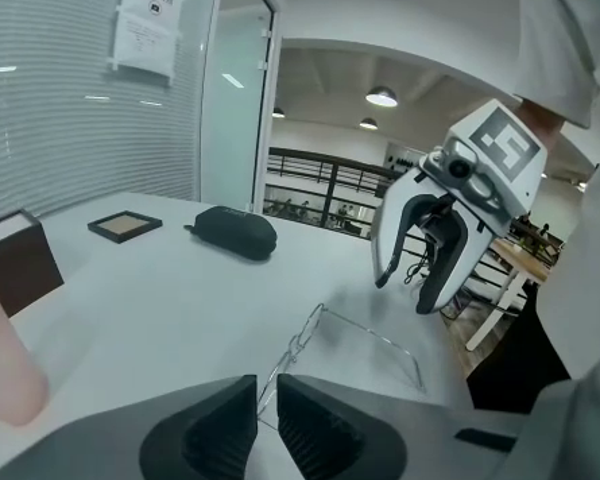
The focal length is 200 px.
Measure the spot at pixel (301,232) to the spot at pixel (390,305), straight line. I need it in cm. 26.7 centimetres
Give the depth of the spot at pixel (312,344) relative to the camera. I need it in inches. 7.7 inches
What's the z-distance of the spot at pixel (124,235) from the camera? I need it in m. 0.308 metres
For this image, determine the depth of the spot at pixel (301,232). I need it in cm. 49.1 centimetres
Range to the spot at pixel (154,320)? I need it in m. 0.174 metres
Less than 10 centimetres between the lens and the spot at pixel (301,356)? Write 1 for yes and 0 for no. 0
